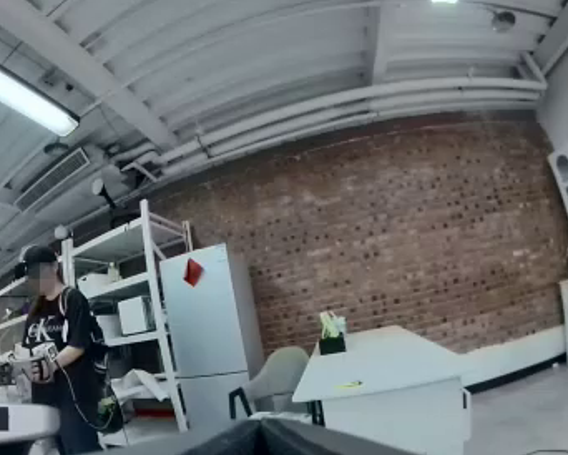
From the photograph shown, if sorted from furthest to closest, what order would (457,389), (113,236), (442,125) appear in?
(442,125) → (113,236) → (457,389)

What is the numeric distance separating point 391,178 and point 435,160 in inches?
19.22

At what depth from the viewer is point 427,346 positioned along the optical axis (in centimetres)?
98.6

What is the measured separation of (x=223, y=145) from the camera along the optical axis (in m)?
2.261

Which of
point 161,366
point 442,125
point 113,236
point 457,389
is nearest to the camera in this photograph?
point 457,389

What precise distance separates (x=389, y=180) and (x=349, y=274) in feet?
3.032

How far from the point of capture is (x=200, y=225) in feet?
7.880

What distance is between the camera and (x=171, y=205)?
2.527 m

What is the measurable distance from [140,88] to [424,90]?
2374 millimetres

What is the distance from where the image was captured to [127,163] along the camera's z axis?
7.379ft

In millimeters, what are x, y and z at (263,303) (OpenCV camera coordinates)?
(-176, 647, 2091)

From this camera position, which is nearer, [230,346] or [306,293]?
[230,346]

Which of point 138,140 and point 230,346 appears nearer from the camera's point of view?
point 230,346

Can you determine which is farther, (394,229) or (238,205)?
(238,205)

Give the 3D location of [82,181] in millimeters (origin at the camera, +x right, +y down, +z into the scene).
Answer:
(-1977, -566, 2129)

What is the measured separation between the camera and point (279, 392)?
1.261 metres

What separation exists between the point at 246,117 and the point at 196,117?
478 mm

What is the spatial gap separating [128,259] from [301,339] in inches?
76.47

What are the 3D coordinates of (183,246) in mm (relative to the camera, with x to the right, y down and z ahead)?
(-967, 158, 2321)

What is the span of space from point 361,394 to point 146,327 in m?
1.540

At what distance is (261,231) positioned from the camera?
89.72 inches

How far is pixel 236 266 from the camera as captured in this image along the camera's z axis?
177.4 centimetres

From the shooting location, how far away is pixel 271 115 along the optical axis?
2.068 m
